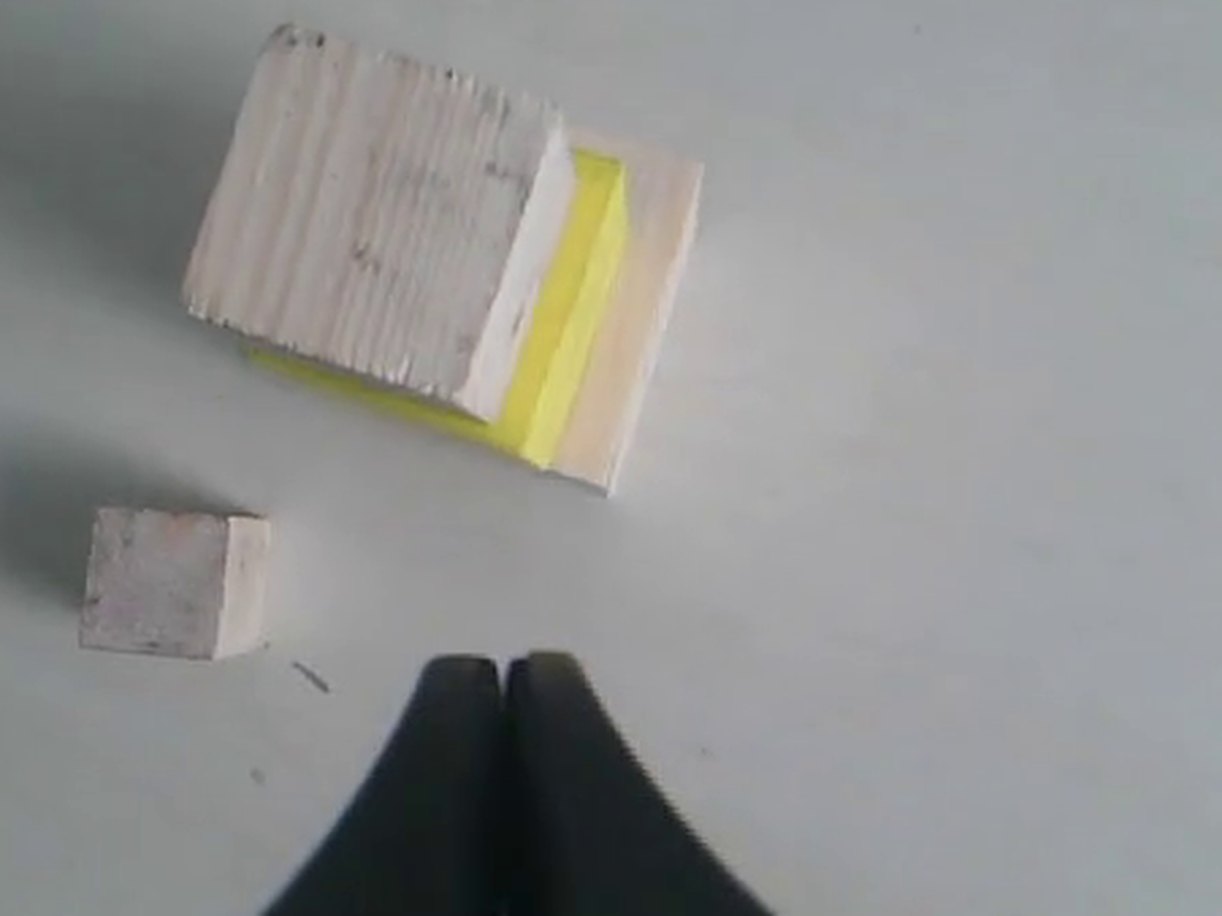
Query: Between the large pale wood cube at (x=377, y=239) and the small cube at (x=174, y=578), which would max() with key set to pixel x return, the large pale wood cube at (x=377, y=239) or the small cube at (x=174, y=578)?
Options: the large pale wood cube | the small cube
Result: the large pale wood cube
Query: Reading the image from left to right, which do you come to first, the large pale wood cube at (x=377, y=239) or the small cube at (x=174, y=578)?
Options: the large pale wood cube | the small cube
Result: the small cube
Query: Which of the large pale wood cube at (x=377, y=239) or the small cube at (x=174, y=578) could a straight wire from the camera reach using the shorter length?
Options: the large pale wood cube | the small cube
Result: the large pale wood cube
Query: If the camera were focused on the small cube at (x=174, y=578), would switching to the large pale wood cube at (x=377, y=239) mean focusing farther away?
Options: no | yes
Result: no
